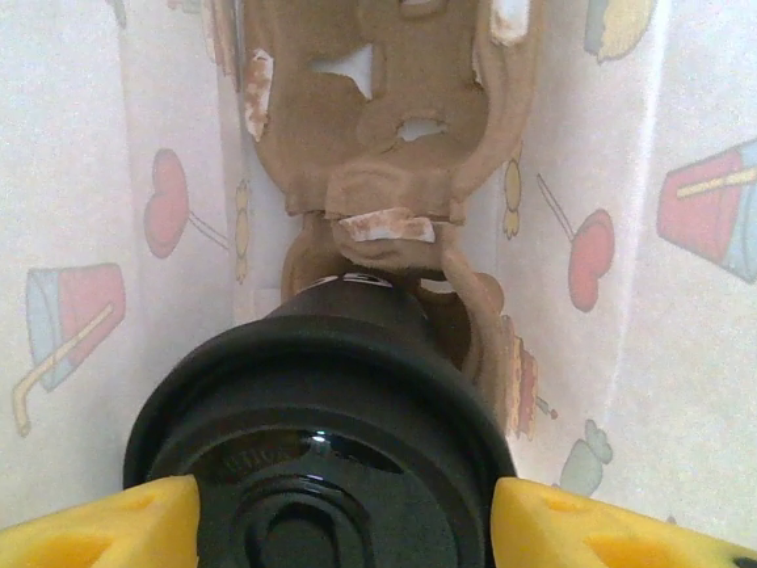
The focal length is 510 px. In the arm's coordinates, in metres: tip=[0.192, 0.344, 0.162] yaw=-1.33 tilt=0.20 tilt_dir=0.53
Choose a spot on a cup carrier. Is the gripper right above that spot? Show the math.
Cup carrier: at (381, 105)
Going straight down, the gripper lands at: (348, 503)
Error right in the image ≈ 0.005 m
Error up in the image ≈ 0.081 m
Image right, in the arm's axes = (cos(yaw), sin(yaw)) = (cos(-1.33), sin(-1.33)) = (0.238, -0.971)
Image up, in the arm's axes = (-sin(yaw), cos(yaw)) = (0.971, 0.238)
Move = error right × image right + error up × image up = 0.005 × (0.238, -0.971) + 0.081 × (0.971, 0.238) = (0.080, 0.014) m
New position = tip + move = (0.192, 0.344) + (0.080, 0.014) = (0.272, 0.358) m
Distance to move = √(0.080² + 0.014²) = 0.081 m
Lined up (within 0.02 m)? 0.081 ≥ 0.02, so no
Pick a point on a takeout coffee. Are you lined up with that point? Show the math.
Takeout coffee: at (315, 394)
Going straight down, the gripper lands at: (348, 503)
Error right in the image ≈ -0.006 m
Error up in the image ≈ 0.022 m
Image right, in the arm's axes = (cos(yaw), sin(yaw)) = (cos(-1.33), sin(-1.33)) = (0.238, -0.971)
Image up, in the arm's axes = (-sin(yaw), cos(yaw)) = (0.971, 0.238)
Move = error right × image right + error up × image up = -0.006 × (0.238, -0.971) + 0.022 × (0.971, 0.238) = (0.020, 0.011) m
New position = tip + move = (0.192, 0.344) + (0.020, 0.011) = (0.212, 0.355) m
Distance to move = √(0.020² + 0.011²) = 0.023 m
Lined up (within 0.02 m)? 0.023 ≥ 0.02, so no
